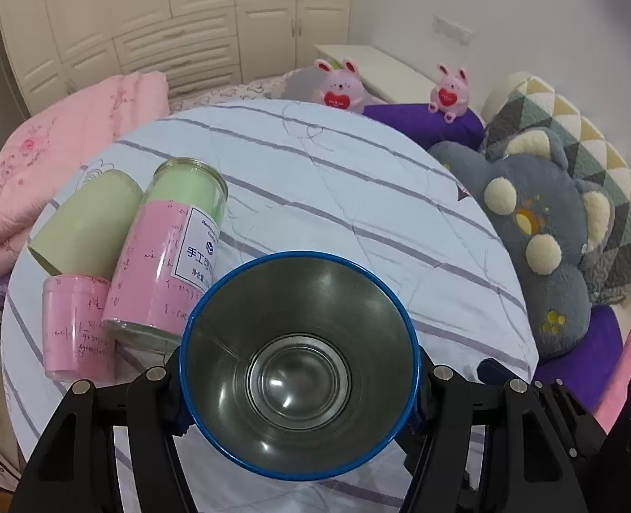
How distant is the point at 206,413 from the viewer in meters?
0.07

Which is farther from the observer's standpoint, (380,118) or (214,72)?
(214,72)

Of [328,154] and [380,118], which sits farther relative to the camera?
[380,118]

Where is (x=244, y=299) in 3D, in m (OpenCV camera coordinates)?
(-0.024, 0.015, 0.092)

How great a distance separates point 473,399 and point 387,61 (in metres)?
1.59

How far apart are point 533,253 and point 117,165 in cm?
79.8

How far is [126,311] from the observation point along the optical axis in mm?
120

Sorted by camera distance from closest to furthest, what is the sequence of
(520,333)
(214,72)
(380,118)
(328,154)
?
(520,333)
(328,154)
(380,118)
(214,72)

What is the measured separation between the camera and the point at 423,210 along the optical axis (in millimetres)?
255

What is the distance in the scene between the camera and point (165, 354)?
167 millimetres

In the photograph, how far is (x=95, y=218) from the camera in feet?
0.52

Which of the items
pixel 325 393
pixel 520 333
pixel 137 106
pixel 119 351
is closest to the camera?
pixel 325 393

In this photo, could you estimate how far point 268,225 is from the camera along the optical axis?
0.23 metres

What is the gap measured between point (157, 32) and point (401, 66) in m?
1.46

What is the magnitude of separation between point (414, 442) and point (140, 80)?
1.53 metres

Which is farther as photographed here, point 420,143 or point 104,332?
point 420,143

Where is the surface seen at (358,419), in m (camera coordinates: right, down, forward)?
(0.017, 0.060, 0.089)

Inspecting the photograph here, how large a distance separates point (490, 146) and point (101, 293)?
0.94m

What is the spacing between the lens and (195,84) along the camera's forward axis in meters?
1.47

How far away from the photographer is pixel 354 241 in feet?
0.76

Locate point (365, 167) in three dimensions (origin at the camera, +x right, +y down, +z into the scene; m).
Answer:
(0.055, -0.094, 0.282)

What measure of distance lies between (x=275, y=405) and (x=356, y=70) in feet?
2.00

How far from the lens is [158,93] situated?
900mm
